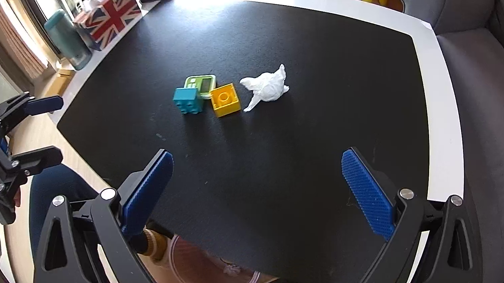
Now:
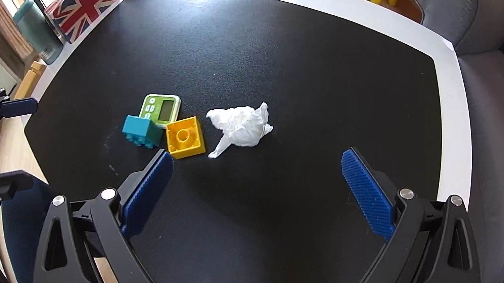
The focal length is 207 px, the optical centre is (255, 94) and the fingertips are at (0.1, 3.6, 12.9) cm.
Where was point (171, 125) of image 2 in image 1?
[214, 90]
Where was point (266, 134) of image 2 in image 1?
[285, 92]
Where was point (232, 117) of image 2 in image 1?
[259, 79]
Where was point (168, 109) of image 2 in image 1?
[207, 84]
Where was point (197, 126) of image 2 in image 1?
[234, 89]
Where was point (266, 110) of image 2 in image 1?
[283, 70]
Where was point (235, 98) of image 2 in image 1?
[258, 72]
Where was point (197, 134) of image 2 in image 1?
[235, 95]
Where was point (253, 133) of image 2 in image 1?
[276, 87]
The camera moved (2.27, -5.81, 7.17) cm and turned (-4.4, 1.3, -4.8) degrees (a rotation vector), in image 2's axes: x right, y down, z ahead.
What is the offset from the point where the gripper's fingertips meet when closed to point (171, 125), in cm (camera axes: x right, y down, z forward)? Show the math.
In image 1: (214, 90)
Lens distortion: small
With the camera's turn undone = (214, 90) rotated by (4.4, -1.3, 4.8) degrees = (210, 70)
Disparity in y = 70 - 125 = -55 px
Pixels from centre = 70 - 94 = -24 px
Depth = (focal length * move down - pixels from centre * move ahead) / disparity = (207 * (-5.81) - (-24) * 7.17) / (-55) = (-1202.67 - (-172.08)) / (-55) = -1030.59 / (-55) = 18.7 cm
Right of the camera ~ -8.2 cm
Down from the camera ~ 3.0 cm
From the fingertips = (right, down, depth) - fingertips = (-8.2, 3.0, 18.7) - (0.1, 3.6, 12.9) = (-8.3, -0.6, 5.8) cm
Is that point where the fingertips would close? no
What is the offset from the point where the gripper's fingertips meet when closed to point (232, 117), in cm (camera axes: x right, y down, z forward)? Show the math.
In image 1: (259, 79)
Lens distortion: small
With the camera's turn undone = (259, 79) rotated by (4.4, -1.3, 4.8) degrees = (256, 63)
Disparity in y = 63 - 117 = -54 px
Pixels from centre = 63 - 94 = -31 px
Depth = (focal length * move down - pixels from centre * move ahead) / disparity = (207 * (-5.81) - (-31) * 7.17) / (-54) = (-1202.67 - (-222.27)) / (-54) = -980.4 / (-54) = 18.2 cm
Right of the camera = (x - centre x) * depth / focal length = (232 - 255) * 18.2 / 207 = -2.0 cm
Down from the camera = (y - centre y) * depth / focal length = (117 - 94) * 18.2 / 207 = 2.0 cm
From the fingertips = (right, down, depth) - fingertips = (-2.0, 2.0, 18.2) - (0.1, 3.6, 12.9) = (-2.1, -1.6, 5.3) cm
Is that point where the fingertips would close? no
